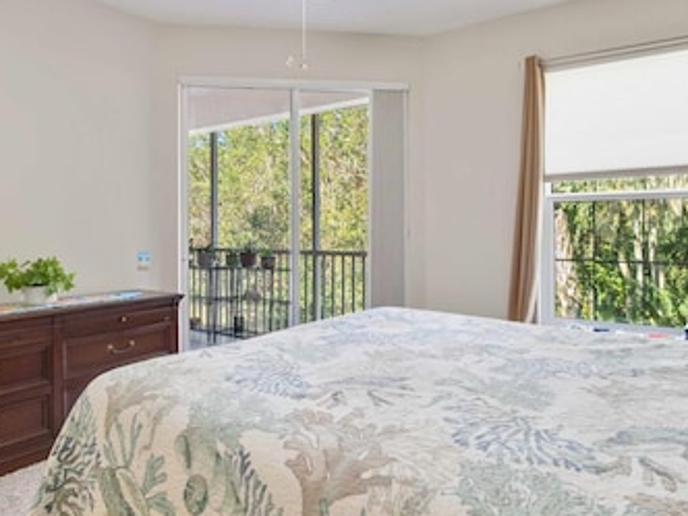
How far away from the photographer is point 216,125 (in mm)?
4102

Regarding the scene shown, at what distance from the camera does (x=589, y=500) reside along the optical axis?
807mm

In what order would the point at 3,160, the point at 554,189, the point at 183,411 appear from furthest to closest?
the point at 554,189, the point at 3,160, the point at 183,411

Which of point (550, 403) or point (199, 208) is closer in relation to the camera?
point (550, 403)

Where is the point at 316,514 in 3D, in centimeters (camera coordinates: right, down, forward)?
(-4, 41, 95)

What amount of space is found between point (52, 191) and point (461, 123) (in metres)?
2.69

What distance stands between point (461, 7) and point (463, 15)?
156 millimetres

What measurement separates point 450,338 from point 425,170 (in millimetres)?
2480

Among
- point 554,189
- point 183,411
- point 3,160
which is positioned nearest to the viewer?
point 183,411

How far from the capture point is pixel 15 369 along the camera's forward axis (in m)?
2.74

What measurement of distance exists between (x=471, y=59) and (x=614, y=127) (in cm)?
109

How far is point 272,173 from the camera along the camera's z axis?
163 inches

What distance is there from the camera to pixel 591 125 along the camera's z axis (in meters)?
3.49

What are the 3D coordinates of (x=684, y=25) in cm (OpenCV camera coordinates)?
(192, -131, 309)

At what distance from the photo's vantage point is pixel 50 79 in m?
3.28

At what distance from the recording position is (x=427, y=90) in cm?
416

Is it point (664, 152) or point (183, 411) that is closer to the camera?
point (183, 411)

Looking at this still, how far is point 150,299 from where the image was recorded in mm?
3296

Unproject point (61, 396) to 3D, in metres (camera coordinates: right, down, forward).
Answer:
(-1.41, 0.68, 2.90)

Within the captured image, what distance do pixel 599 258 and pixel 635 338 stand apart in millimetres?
1865

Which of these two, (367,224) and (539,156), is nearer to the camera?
(539,156)

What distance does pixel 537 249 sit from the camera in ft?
12.0

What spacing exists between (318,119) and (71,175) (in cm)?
171
